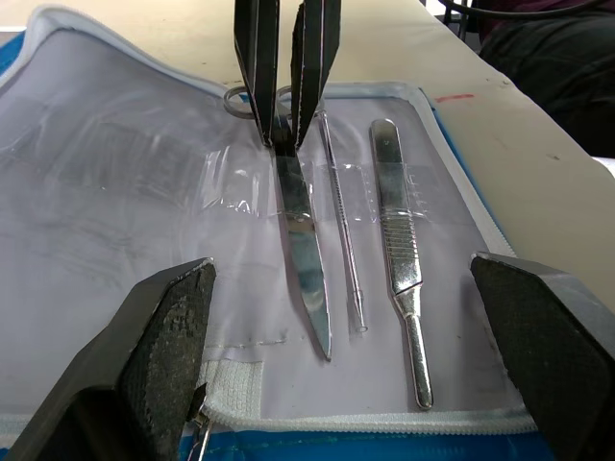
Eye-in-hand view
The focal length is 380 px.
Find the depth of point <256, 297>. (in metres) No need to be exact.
roughly 0.10 metres
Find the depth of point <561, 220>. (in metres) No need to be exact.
roughly 0.12 metres
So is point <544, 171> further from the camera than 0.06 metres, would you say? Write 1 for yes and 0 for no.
1
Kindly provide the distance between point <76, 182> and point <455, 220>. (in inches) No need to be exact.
roughly 5 inches
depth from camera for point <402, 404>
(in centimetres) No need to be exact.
roughly 8 centimetres
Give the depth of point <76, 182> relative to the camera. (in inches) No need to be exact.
roughly 5 inches
